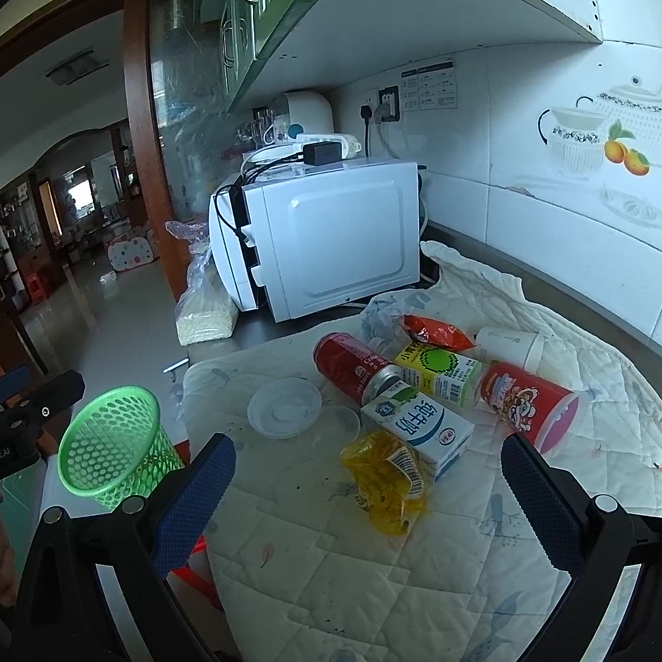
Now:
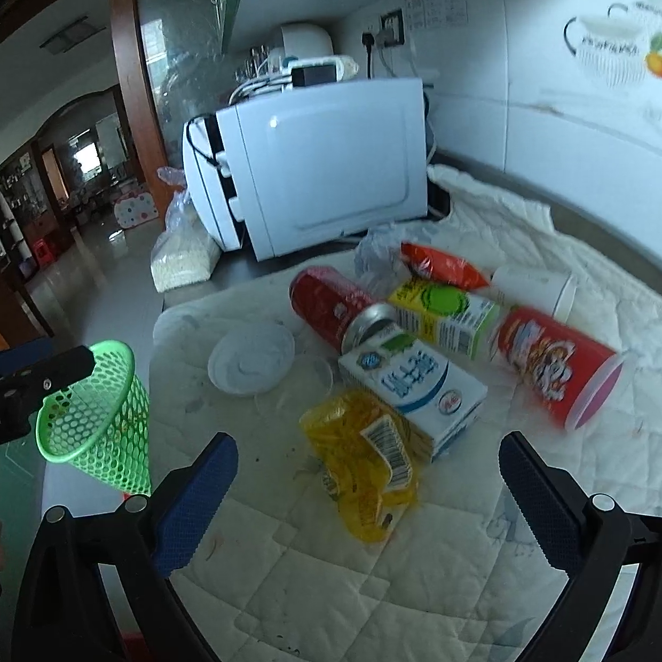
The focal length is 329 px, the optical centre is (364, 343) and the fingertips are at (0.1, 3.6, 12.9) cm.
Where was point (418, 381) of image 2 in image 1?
[423, 423]
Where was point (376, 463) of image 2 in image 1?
[400, 477]
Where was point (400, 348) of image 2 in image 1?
[407, 399]
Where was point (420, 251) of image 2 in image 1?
[419, 321]
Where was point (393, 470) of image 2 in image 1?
[412, 481]
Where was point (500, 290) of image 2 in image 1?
[482, 348]
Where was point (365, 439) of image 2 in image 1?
[390, 463]
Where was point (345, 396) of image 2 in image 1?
[371, 435]
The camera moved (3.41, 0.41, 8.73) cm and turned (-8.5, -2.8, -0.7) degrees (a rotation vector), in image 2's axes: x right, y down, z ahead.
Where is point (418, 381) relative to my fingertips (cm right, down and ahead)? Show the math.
Same point in image 1: (423, 423)
Lens distortion: too large to triangulate
Estimated depth ≈ 24.8 cm
Right of the camera = (x - centre x) × depth / focal length = (418 - 364) × 24.8 / 329 = 4.1 cm
Down from the camera = (y - centre y) × depth / focal length = (381 - 343) × 24.8 / 329 = 2.9 cm
From the fingertips = (right, down, depth) - fingertips = (4.1, 2.9, 24.8) - (0.1, 3.6, 12.9) = (4.0, -0.7, 11.9) cm
Would closing now pinch that exact spot? no
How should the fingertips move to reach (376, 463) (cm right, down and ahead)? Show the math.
Same point in image 1: (400, 477)
Lens distortion: too large to triangulate
Estimated depth ≈ 18.6 cm
Right of the camera ≈ 0.7 cm
Down from the camera ≈ 7.1 cm
From the fingertips = (right, down, depth) - fingertips = (0.7, 7.1, 18.6) - (0.1, 3.6, 12.9) = (0.6, 3.5, 5.7) cm
Would closing now pinch that exact spot? no
